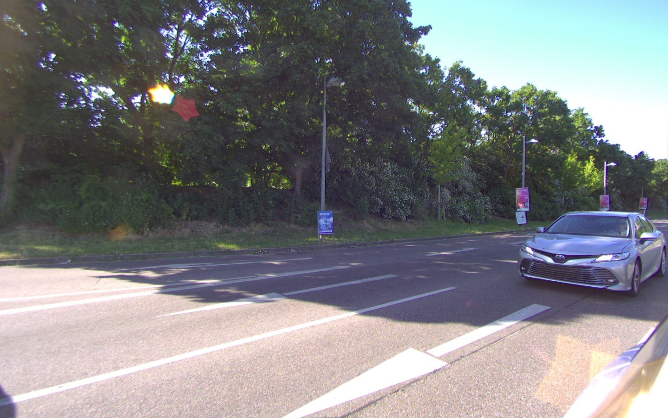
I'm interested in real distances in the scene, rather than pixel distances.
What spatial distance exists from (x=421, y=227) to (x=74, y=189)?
16236 millimetres

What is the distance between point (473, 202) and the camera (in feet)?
91.1

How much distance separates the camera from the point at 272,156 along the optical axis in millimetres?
16935

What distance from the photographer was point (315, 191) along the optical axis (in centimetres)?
1879

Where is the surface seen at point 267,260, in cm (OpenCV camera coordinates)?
(-173, 148, 963)

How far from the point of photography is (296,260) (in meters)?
9.67

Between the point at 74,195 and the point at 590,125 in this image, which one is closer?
the point at 74,195

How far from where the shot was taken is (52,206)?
11.2 meters

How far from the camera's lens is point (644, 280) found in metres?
6.20

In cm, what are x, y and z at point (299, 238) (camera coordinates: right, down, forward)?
(-123, 128, 1384)

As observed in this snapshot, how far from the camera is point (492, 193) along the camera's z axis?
29.3m

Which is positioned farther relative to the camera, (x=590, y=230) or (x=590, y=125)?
(x=590, y=125)

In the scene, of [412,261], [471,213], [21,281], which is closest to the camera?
[21,281]

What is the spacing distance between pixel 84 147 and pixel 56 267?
8.01 m

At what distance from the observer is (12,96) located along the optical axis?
30.6 feet

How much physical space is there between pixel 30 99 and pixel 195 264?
6.84m

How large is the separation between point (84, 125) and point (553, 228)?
56.8 ft

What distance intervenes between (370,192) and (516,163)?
19.0 metres

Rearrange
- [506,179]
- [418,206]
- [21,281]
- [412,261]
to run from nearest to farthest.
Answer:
[21,281]
[412,261]
[418,206]
[506,179]

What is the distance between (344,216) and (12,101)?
1336cm

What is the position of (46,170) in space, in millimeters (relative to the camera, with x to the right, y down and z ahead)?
(-10955, -1274, 13389)

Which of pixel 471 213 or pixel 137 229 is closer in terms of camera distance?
pixel 137 229

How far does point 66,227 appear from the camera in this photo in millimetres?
11091
